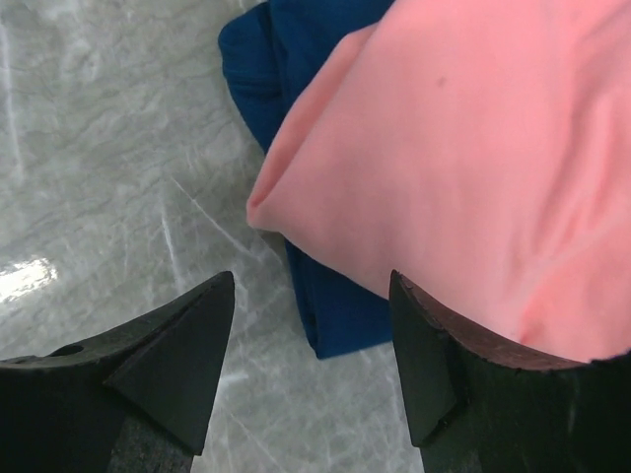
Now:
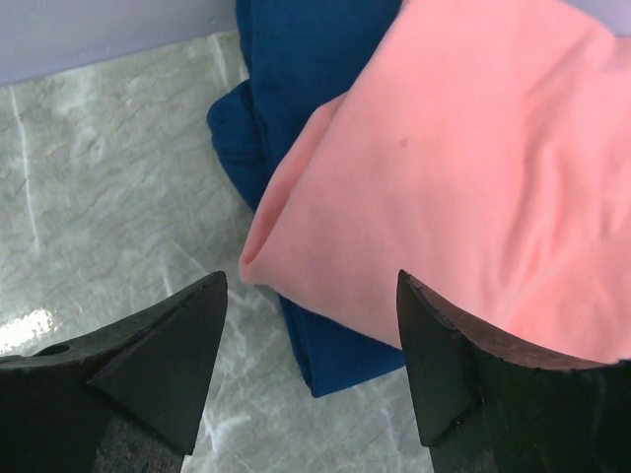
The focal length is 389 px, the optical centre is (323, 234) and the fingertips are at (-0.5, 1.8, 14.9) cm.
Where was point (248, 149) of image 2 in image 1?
[264, 79]
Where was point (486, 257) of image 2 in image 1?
[519, 219]
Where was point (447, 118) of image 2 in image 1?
[489, 59]
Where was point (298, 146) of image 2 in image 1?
[319, 79]
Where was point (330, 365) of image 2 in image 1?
[339, 326]
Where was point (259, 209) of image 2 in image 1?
[271, 149]
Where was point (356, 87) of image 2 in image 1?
[390, 15]
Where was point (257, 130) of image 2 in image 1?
[275, 58]
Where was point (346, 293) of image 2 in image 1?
[364, 246]
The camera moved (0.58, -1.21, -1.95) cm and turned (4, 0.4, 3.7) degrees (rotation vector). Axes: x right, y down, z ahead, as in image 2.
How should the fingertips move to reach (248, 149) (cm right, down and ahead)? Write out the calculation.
In image 1: (264, 79)
Lens distortion: small
Without the rotation = (264, 79) rotated by (-4, -0.4, -3.7) degrees = (254, 114)
Disparity in y = 114 − 149 = -35 px
Pixels from centre = 114 − 234 = -120 px
Depth = (focal length × move down − pixels from centre × move ahead) / disparity = (389 × (-1.21) − (-120) × (-1.95)) / (-35) = (-470.69 − 234) / (-35) = -704.69 / (-35) = 20.1 cm
Right of the camera = (x − centre x) × depth / focal length = (248 − 323) × 20.1 / 389 = -3.9 cm
Down from the camera = (y − centre y) × depth / focal length = (149 − 234) × 20.1 / 389 = -4.4 cm
From the fingertips = (right, down, depth) − fingertips = (-3.9, -4.4, 20.1) − (-0.5, 1.8, 14.9) = (-3.4, -6.2, 5.2) cm
Would closing now pinch that exact spot? no
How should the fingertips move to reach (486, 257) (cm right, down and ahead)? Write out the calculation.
In image 1: (519, 219)
Lens distortion: small
Without the rotation = (519, 219) rotated by (-4, -0.4, -3.7) degrees = (515, 234)
Disparity in x = 515 − 486 = 29 px
Pixels from centre = 515 − 323 = 192 px
Depth = (focal length × move right − pixels from centre × move ahead) / disparity = (389 × 0.58 − 192 × (-1.95)) / 29 = (225.62 − (-374.4)) / 29 = 600.02 / 29 = 20.7 cm
Right of the camera = (x − centre x) × depth / focal length = (486 − 323) × 20.7 / 389 = 8.7 cm
Down from the camera = (y − centre y) × depth / focal length = (257 − 234) × 20.7 / 389 = 1.2 cm
From the fingertips = (right, down, depth) − fingertips = (8.7, 1.2, 20.7) − (-0.5, 1.8, 14.9) = (9.2, -0.6, 5.8) cm
Would closing now pinch that exact spot? no
